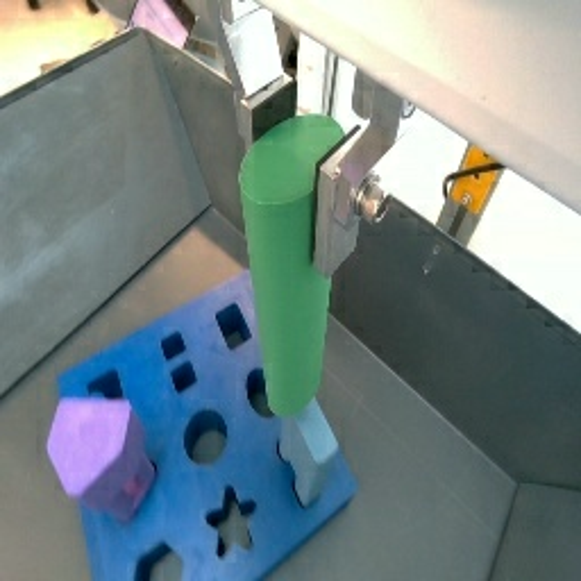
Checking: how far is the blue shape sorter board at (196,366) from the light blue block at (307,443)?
175 millimetres
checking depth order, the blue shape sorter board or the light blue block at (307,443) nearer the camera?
the light blue block
